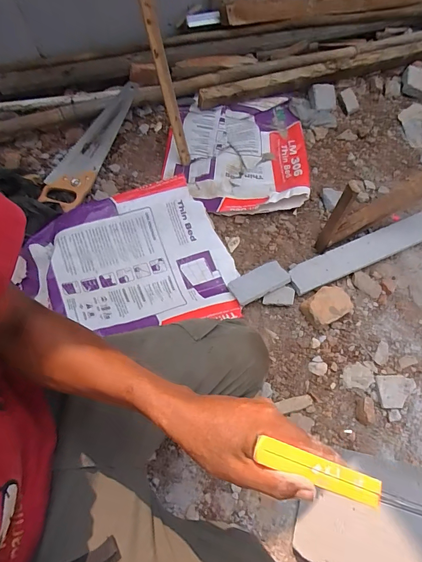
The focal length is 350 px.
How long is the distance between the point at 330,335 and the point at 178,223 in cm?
47.8

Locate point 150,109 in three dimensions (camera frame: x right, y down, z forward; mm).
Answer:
(-189, -534, 1087)

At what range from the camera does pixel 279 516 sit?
0.713 meters

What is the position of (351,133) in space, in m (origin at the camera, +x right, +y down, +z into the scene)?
(0.443, -0.463, 1.096)

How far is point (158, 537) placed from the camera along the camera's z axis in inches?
17.89

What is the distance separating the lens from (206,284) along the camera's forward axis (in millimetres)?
886

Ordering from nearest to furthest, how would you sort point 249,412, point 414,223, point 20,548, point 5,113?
point 249,412, point 20,548, point 414,223, point 5,113

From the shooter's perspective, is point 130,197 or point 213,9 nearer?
point 130,197

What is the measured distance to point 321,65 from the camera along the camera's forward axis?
42.51 inches

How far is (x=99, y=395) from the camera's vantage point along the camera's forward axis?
0.363m

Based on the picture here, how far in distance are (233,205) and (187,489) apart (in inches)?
27.59

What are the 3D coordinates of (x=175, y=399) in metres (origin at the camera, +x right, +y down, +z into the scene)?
(-0.033, 0.112, 0.330)

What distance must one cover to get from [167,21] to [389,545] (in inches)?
55.38

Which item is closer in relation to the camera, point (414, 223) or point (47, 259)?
point (47, 259)

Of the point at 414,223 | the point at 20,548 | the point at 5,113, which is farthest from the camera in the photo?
the point at 5,113

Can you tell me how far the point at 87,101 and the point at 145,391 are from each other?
1008 mm

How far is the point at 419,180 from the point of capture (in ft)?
2.718

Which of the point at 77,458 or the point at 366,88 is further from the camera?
the point at 366,88

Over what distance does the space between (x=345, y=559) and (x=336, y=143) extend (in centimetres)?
104.0

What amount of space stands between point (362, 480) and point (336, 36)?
1.364 meters

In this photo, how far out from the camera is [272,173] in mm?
1024

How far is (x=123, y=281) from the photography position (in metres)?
0.854

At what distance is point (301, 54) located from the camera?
1131 mm
